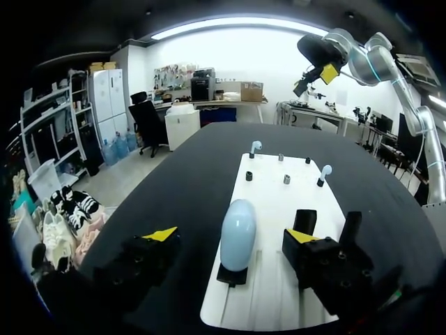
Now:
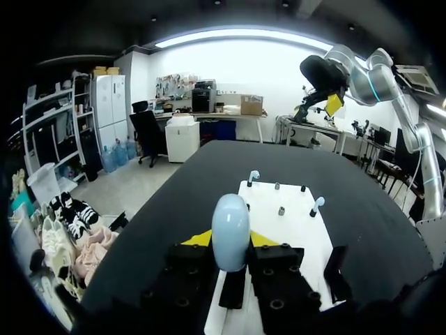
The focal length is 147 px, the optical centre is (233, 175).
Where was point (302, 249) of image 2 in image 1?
[315, 211]
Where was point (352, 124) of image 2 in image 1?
[354, 111]
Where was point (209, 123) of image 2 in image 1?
[209, 111]
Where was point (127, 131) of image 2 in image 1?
[126, 123]
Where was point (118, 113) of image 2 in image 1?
[116, 106]
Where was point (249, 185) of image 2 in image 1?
[251, 157]
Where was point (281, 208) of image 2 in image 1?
[287, 176]
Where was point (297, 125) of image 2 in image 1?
[298, 111]
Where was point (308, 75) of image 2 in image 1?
[305, 52]
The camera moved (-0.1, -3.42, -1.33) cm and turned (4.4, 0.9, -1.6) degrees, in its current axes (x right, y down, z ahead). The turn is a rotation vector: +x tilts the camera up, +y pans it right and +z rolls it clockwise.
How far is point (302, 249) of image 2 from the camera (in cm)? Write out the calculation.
Match in image 1: (315, 211)
Lens distortion: too large to triangulate
Estimated depth ≈ 13.0 cm
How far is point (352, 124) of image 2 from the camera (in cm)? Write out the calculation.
Match in image 1: (354, 111)
Lens distortion: too large to triangulate
Estimated depth ≈ 211.3 cm
